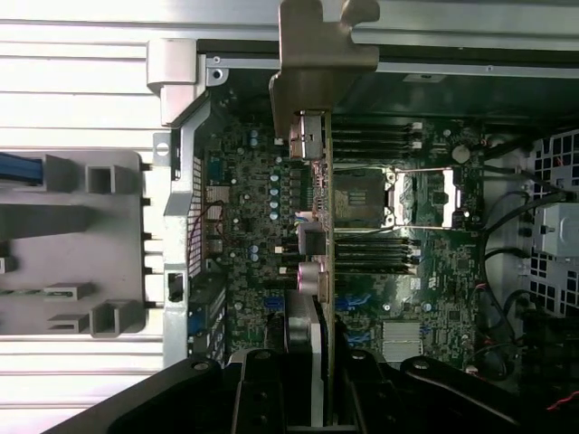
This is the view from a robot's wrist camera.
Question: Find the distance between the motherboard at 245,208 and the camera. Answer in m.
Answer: Approximately 0.390 m.

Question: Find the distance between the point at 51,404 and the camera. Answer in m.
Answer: Approximately 0.413 m.

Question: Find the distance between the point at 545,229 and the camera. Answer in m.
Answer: Approximately 0.317 m.

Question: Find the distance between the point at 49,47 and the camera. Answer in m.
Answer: Approximately 0.399 m.

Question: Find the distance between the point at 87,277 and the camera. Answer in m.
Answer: Approximately 0.403 m.

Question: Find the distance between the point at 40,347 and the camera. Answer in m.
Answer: Approximately 0.409 m.

